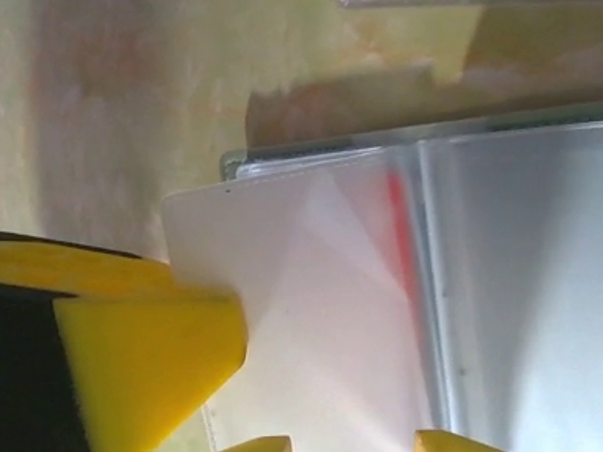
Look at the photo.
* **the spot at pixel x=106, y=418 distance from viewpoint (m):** 0.109
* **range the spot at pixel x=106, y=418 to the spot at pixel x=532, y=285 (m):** 0.087
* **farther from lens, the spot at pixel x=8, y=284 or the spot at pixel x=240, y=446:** spot at pixel x=8, y=284
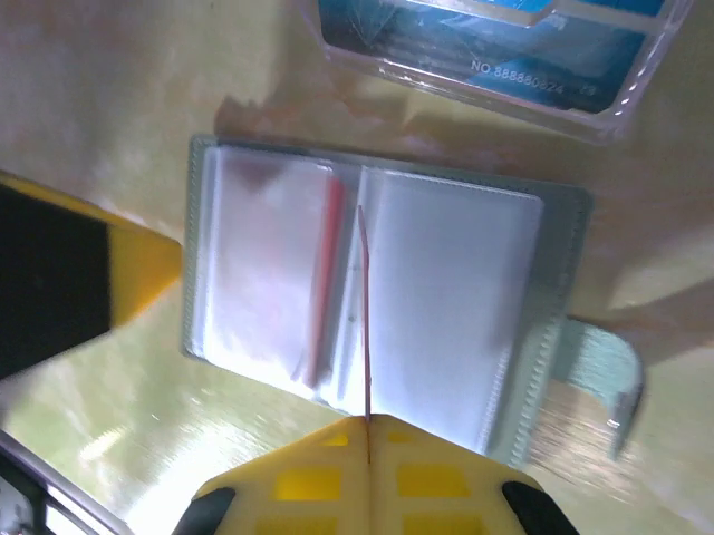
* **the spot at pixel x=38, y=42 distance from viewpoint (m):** 0.230
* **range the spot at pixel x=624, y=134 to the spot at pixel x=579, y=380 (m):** 0.078
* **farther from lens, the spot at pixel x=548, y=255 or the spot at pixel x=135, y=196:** spot at pixel x=135, y=196
